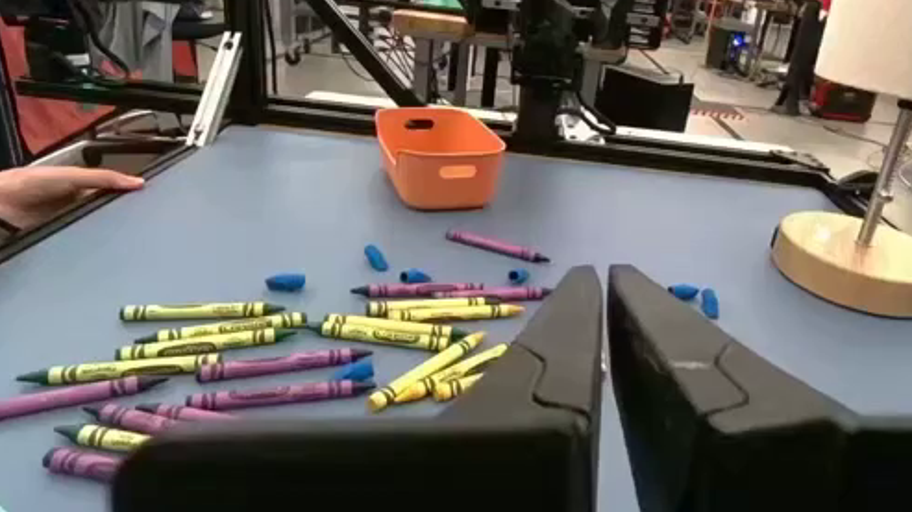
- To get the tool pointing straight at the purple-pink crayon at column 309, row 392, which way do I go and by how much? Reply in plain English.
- Pointing the fingers straight at the purple-pink crayon at column 309, row 392 calls for a shift of 5 in to the left and 6 in down.
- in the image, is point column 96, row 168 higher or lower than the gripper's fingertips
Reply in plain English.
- Point column 96, row 168 is higher in the image.
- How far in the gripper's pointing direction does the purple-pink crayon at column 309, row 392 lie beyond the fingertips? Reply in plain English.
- The forward distance from the fingertips along the approach axis to the purple-pink crayon at column 309, row 392 is 6 in.
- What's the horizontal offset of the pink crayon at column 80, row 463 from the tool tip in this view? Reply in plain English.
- The sideways correction needed to align the end effector with the pink crayon at column 80, row 463 is 8 in to the left.
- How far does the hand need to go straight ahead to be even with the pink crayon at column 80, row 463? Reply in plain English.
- In the pointing direction, the distance still to close between the jaws and the pink crayon at column 80, row 463 is 4 in.
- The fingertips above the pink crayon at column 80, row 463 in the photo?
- Yes.
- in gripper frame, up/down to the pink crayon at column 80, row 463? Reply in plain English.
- To bring the jaws onto the pink crayon at column 80, row 463 vertically in the wrist view, the gripper should travel 6 in down.
